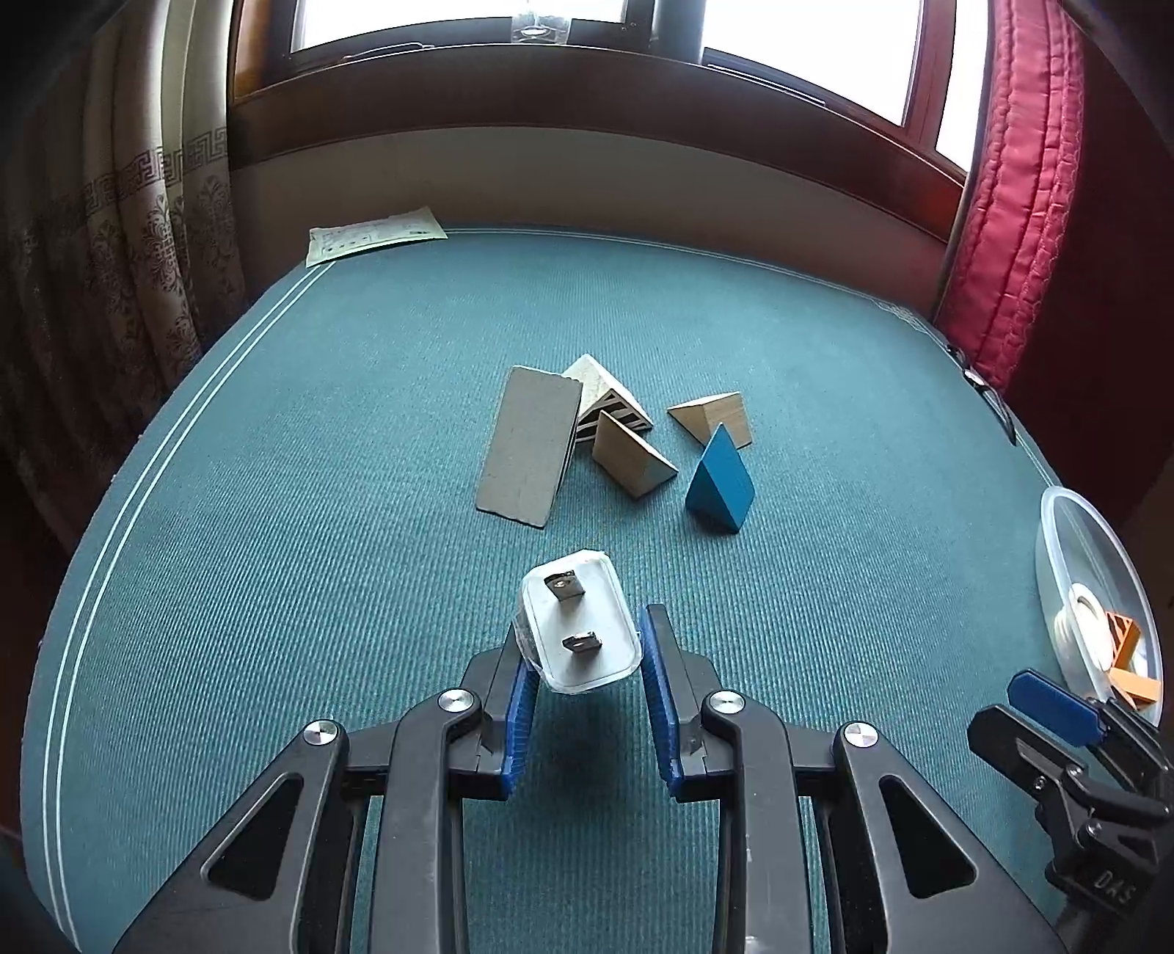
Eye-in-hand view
**Question:** Roughly how long would you say the grey card is? (in cm)
**Answer:** 5.9

**Question:** Would the grey card go between two walls 1 cm apart? (Y/N)
**Answer:** N

**Question:** Quick question, how long is the plain wooden block at pixel x=621, y=452? (in cm)
**Answer:** 3.4

**Question:** What distance is the grey card from the camera at? (in cm)
**Answer:** 17.3

**Question:** Where along the depth axis is the plain wooden block at pixel x=621, y=452, counting from the camera? (in cm)
**Answer:** 18.5

**Question:** What depth would a depth sensor at the camera report for the blue block at pixel x=719, y=494? (in cm)
**Answer:** 17.8

